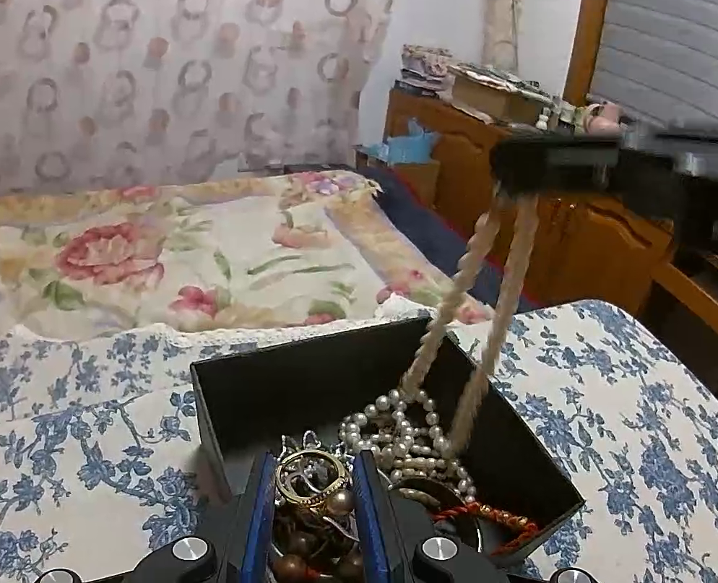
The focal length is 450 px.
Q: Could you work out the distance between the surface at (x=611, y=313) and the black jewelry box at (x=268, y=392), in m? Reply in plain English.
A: distance from the surface at (x=611, y=313) to the black jewelry box at (x=268, y=392) is roughly 0.37 m
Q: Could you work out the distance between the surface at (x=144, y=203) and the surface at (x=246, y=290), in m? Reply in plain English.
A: distance from the surface at (x=144, y=203) to the surface at (x=246, y=290) is roughly 0.51 m
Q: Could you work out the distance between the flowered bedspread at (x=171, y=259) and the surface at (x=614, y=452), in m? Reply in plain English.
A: distance from the flowered bedspread at (x=171, y=259) to the surface at (x=614, y=452) is roughly 0.87 m
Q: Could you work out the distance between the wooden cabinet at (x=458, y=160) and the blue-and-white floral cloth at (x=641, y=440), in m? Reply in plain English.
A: distance from the wooden cabinet at (x=458, y=160) to the blue-and-white floral cloth at (x=641, y=440) is roughly 1.68 m
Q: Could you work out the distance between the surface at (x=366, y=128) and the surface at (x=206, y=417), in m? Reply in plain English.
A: distance from the surface at (x=366, y=128) to the surface at (x=206, y=417) is roughly 2.20 m
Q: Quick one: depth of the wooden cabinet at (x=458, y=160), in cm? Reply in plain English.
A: In this image, the depth of the wooden cabinet at (x=458, y=160) is roughly 180 cm.
